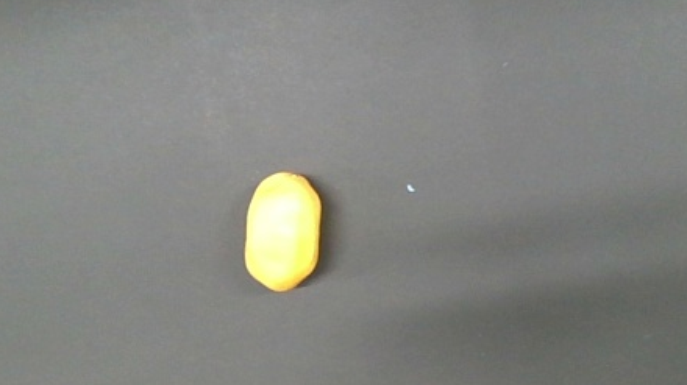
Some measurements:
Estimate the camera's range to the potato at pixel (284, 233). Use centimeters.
46 centimeters
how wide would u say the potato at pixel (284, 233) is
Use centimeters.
6 centimeters
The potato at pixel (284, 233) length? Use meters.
0.09 meters
